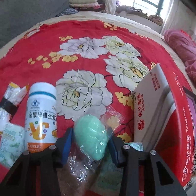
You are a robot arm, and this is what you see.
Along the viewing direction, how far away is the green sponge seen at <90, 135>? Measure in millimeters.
Roughly 94 millimeters.

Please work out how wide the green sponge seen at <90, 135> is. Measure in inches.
The green sponge seen at <90, 135>: about 1.4 inches.

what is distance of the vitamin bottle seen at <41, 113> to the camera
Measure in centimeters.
About 10.5 centimeters from the camera.

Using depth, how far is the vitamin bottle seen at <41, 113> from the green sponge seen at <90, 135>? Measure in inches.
2.6 inches

